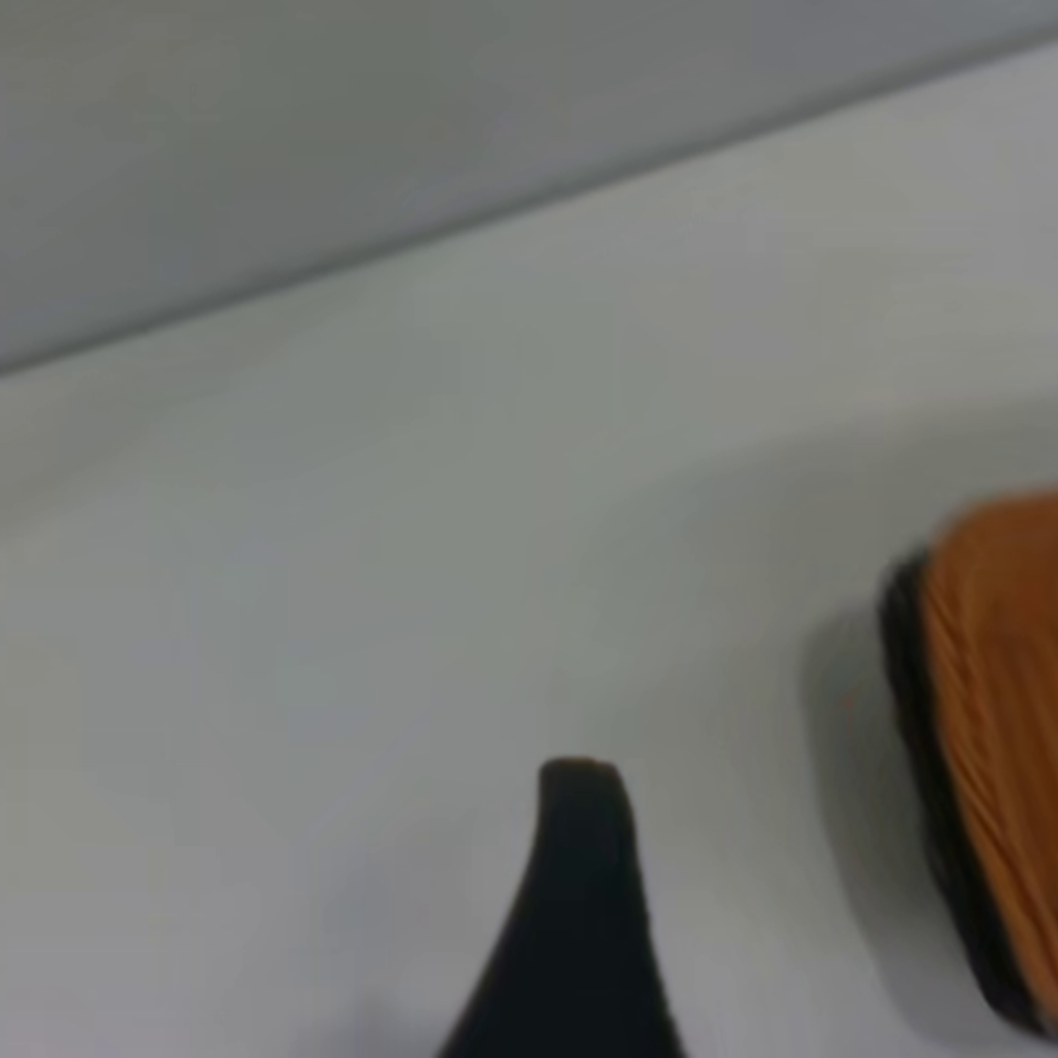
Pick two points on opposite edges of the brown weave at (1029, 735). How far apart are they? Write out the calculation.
Physical size ≈ 18.3 cm
Edge pixels: (1029, 499), (1029, 986)
Apparent size = 986 - 499 = 487 px
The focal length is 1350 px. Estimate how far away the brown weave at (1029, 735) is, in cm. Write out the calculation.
Depth = focal length · physical size / apparent size = 1350 · 18.3 / 487 = 50.7 cm
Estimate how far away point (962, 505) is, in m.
0.66
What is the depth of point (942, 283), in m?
0.70
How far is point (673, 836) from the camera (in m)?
0.61
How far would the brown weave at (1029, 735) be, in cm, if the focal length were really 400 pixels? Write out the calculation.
Depth = focal length · physical size / apparent size = 400 · 18.3 / 487 = 15.0 cm
